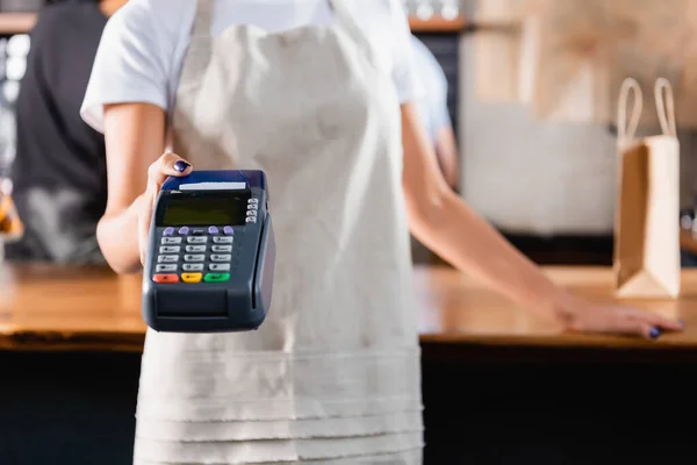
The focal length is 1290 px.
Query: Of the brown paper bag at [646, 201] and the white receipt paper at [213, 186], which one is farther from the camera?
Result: The brown paper bag.
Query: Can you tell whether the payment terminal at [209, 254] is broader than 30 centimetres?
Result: No.
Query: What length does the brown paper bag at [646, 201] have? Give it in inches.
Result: 12.8 inches.
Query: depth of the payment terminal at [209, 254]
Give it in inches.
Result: 45.5 inches.
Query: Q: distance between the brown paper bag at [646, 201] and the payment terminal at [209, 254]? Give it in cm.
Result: 98.4 centimetres.
